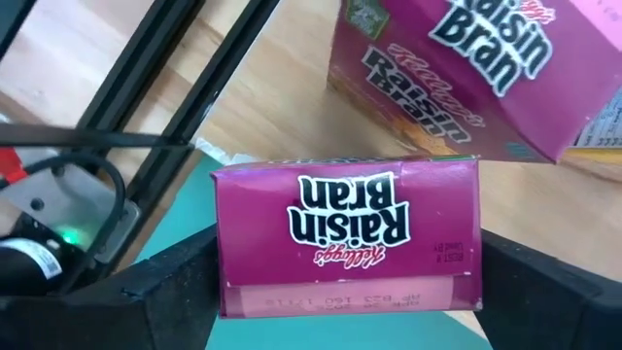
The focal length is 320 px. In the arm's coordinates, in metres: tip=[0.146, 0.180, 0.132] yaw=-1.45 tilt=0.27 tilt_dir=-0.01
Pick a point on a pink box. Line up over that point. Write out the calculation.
Pink box: at (348, 236)
Spot straight below the gripper: (342, 233)
Offset right in the picture: about -0.003 m
Offset up in the picture: about 0.007 m
Picture right, in the arm's axes = (cos(yaw), sin(yaw)) = (cos(-1.45), sin(-1.45)) = (0.121, -0.993)
Picture up, in the arm's axes = (-sin(yaw), cos(yaw)) = (0.993, 0.121)
Move = offset right * picture right + offset up * picture up = -0.003 * (0.121, -0.993) + 0.007 * (0.993, 0.121) = (0.007, 0.004) m
Goal = tip + move = (0.146, 0.180) + (0.007, 0.004) = (0.153, 0.184) m
Length of the move = sqrt(0.007^2 + 0.004^2) = 0.008 m
Lined up to begin with (within 0.02 m)? 0.008 < 0.02, so yes
